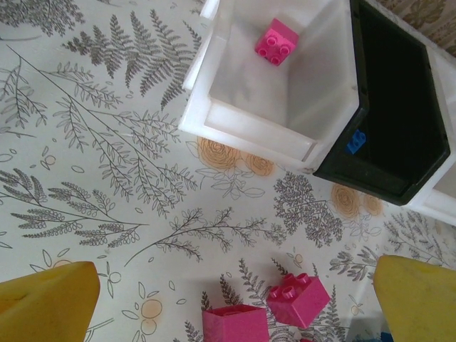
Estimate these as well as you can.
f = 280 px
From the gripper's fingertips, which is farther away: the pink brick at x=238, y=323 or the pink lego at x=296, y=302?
The pink lego.
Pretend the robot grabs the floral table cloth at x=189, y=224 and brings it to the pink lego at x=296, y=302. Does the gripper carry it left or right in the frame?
Right.
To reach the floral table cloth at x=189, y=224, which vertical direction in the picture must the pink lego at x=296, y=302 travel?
Up.
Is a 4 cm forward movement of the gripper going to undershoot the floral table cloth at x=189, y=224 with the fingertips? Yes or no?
Yes.
